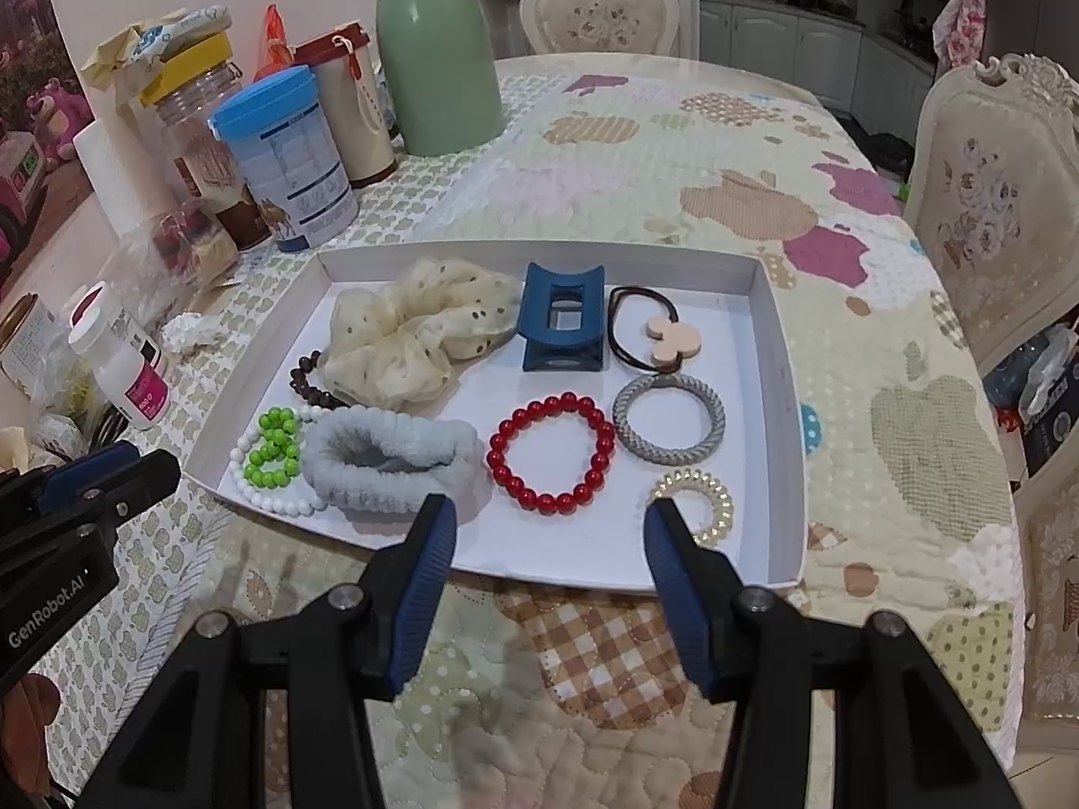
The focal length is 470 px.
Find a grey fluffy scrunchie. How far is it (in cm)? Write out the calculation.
Pixel: (368, 459)
Edge pixels: (384, 512), (398, 413)
Span in the image = √((398 - 384)² + (512 - 413)²) = 100 px
True span ≈ 4.6 cm
Distance from the camera = focal length · true span / span in the image = 470 · 4.6 / 100 = 21.6 cm
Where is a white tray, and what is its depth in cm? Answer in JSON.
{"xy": [720, 293], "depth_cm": 30.0}
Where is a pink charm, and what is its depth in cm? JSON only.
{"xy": [678, 338], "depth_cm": 27.1}
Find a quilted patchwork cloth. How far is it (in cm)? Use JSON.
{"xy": [551, 728], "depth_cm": 16.1}
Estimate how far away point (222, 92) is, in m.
0.329
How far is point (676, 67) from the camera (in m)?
0.668
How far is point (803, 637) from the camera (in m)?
0.063
